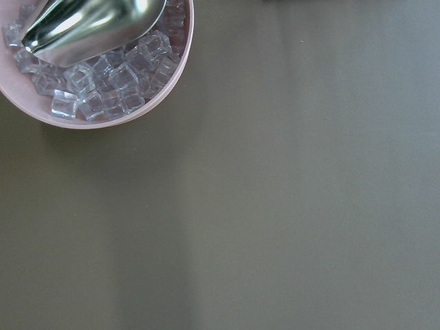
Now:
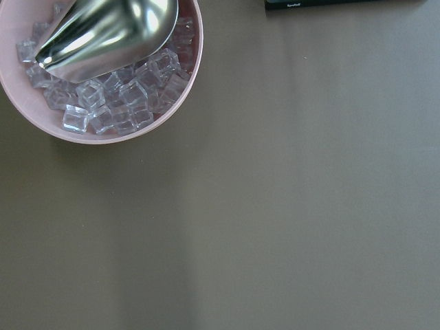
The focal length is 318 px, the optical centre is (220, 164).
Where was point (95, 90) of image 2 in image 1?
[84, 74]
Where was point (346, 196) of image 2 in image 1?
[343, 183]
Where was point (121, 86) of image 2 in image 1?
[111, 70]
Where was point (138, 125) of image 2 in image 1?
[129, 111]
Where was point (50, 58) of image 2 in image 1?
[37, 41]
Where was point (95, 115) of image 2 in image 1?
[84, 100]
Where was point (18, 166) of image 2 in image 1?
[8, 154]
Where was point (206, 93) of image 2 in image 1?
[200, 78]
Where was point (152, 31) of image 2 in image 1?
[141, 11]
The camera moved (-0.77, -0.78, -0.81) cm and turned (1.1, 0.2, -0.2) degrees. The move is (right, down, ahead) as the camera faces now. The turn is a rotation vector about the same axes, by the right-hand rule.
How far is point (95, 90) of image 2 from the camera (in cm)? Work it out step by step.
Same point in image 1: (84, 74)
Lens distortion: small
Corrected for the turn = (84, 74) rotated by (-1.1, -0.2, 0.2) degrees = (84, 80)
Parallax in x = 84 − 95 = -11 px
Pixels from centre = 84 − 220 = -136 px
Depth = (focal length × move right − pixels from centre × move ahead) / parallax = (318 × (-0.77) − (-136) × (-0.81)) / (-11) = (-244.86 − 110.16) / (-11) = -355.02 / (-11) = 32.3 cm
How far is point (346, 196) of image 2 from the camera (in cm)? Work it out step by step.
Same point in image 1: (343, 183)
Lens distortion: small
Corrected for the turn = (343, 183) rotated by (-1.1, -0.2, 0.2) degrees = (342, 190)
Parallax in y = 190 − 196 = -6 px, too small to triangulate
Estimated depth ≈ 38.1 cm
